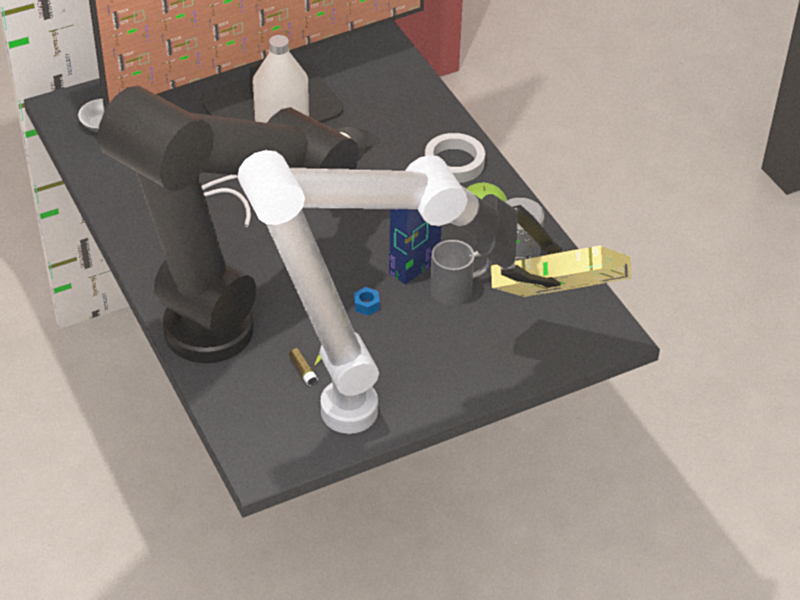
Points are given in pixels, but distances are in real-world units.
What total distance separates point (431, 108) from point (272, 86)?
0.440 meters

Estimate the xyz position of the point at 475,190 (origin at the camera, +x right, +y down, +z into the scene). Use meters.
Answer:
(0.124, -0.180, 2.798)

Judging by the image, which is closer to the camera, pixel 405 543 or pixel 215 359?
pixel 215 359

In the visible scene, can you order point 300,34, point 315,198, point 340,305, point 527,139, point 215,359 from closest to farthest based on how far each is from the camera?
point 315,198 < point 340,305 < point 215,359 < point 300,34 < point 527,139

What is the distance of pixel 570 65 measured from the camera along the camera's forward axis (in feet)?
13.515

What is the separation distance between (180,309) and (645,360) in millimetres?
727

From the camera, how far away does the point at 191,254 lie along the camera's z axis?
97.01 inches

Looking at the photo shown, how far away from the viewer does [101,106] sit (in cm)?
302.4

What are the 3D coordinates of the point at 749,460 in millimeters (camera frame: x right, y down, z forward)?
(673, 309, 3279)

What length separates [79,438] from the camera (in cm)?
328.8

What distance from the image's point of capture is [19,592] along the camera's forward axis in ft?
9.974

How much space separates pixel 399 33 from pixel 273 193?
1151 mm

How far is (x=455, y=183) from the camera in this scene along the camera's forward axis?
226.2 centimetres

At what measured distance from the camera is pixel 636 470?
3257 millimetres

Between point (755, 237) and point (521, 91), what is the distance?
2.269ft

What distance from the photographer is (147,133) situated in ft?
7.408

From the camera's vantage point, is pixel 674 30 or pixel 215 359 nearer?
pixel 215 359
